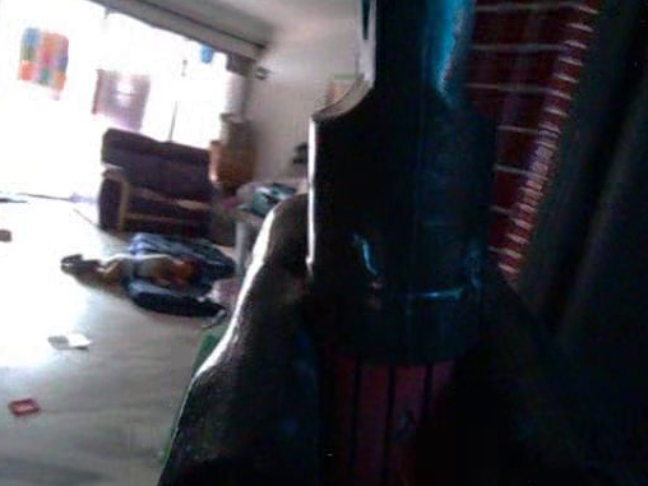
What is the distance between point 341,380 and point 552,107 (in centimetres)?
66.3

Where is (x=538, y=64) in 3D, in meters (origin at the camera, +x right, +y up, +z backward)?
(0.271, 0.225, -0.647)

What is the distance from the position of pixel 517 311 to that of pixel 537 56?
0.673 metres

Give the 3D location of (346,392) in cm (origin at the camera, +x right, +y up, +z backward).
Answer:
(0.3, -1.9, -6.5)

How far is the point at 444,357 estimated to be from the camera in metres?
0.063

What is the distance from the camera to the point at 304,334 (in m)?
0.064

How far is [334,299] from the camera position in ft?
0.206

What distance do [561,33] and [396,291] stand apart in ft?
2.257

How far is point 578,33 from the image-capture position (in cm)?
61.9

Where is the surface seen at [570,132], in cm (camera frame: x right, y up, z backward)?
(31.5, 14.2, -65.5)

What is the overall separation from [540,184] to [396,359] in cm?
65.5

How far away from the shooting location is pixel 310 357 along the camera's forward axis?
62mm

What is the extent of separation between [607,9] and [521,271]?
34.3 centimetres

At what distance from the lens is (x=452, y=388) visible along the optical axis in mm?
66

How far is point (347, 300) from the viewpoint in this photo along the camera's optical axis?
0.203ft

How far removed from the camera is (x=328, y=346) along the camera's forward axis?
64 mm

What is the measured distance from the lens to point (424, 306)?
6.0cm
